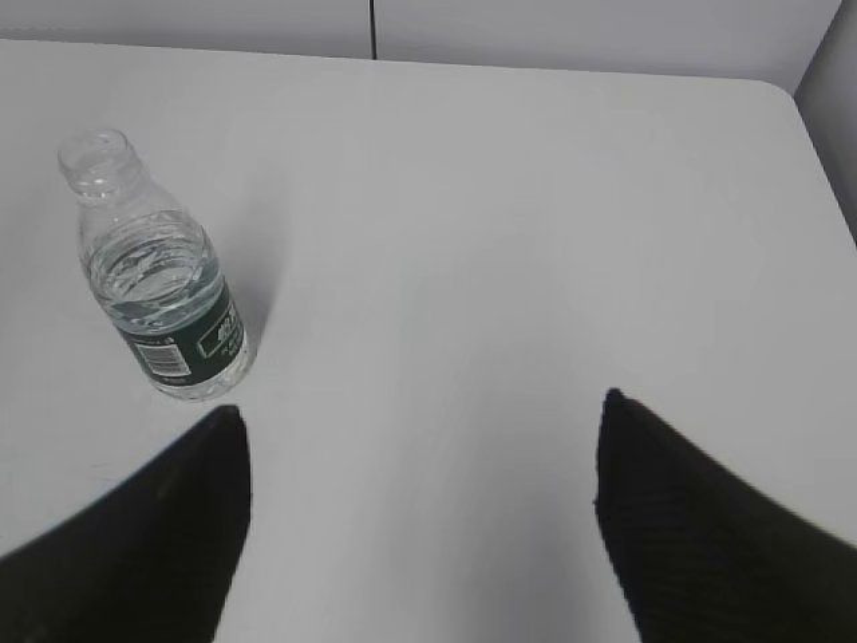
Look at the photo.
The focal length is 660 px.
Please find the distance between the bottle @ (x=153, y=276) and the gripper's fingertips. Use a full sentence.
From the end effector fingertips to the bottle @ (x=153, y=276) it is 23.4 centimeters.

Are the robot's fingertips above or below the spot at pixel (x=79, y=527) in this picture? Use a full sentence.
The robot's fingertips appear above the spot at pixel (x=79, y=527) in the picture.

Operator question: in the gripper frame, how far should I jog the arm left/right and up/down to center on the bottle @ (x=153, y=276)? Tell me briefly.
Go 12.5 centimeters to the left and 4.7 centimeters down.

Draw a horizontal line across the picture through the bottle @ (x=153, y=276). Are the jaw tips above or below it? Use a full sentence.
The jaw tips appear below the bottle @ (x=153, y=276) in the picture.

